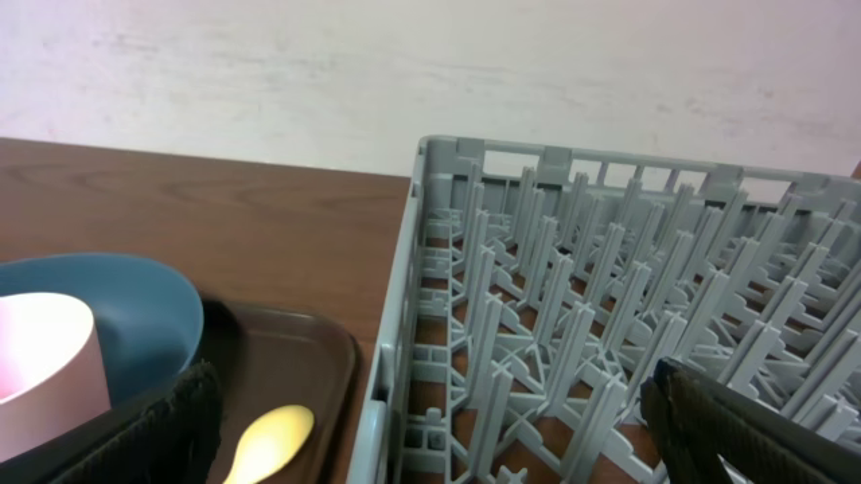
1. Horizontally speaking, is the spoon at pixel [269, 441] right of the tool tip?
no
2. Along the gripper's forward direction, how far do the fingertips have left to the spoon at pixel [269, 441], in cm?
approx. 10.8 centimetres
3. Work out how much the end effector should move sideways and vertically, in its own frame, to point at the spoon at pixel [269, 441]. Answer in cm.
left by 9.1 centimetres, then down by 13.9 centimetres
